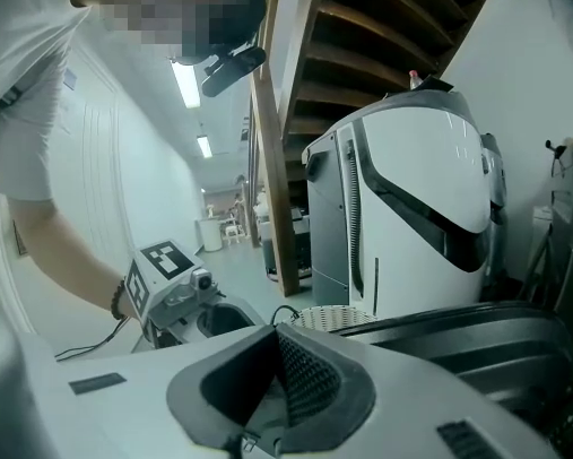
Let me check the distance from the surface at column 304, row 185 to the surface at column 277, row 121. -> 77cm
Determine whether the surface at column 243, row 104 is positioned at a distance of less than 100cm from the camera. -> no
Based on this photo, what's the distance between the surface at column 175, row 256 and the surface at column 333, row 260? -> 58cm
